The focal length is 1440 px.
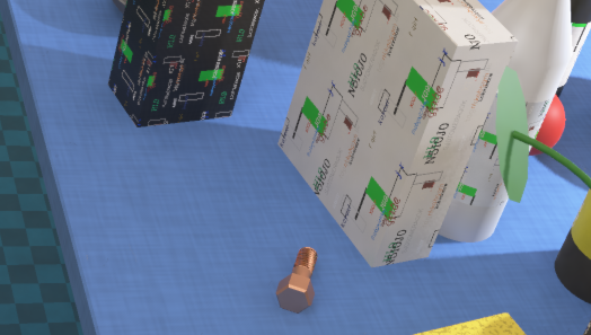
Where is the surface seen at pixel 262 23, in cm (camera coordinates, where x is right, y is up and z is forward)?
(-3.3, 14.3, 143.0)

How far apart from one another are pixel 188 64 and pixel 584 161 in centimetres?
41.0

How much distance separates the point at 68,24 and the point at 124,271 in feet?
1.092

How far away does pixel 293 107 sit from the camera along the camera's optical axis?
124.4 centimetres

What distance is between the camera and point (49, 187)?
3.870 feet

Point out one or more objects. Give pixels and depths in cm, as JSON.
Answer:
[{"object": "bolt", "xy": [298, 283], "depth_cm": 109.6}, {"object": "box", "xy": [393, 93], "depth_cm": 111.8}]

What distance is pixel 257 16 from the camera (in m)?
1.224

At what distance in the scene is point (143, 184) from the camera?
1182 millimetres

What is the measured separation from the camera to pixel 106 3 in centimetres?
138.3

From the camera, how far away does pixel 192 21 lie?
1.191m

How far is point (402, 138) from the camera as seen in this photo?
3.659 ft

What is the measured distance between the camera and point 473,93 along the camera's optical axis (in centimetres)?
108.9

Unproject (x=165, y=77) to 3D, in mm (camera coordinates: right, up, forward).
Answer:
(-110, 76, 1217)
